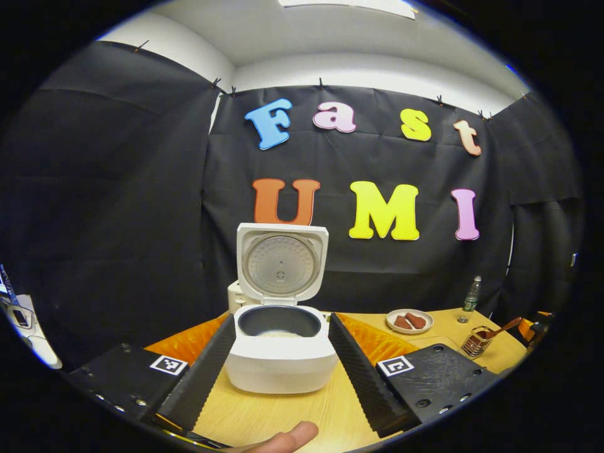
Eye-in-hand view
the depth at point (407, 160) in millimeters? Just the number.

805

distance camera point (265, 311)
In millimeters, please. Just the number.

475

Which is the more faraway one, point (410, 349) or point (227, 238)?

point (227, 238)

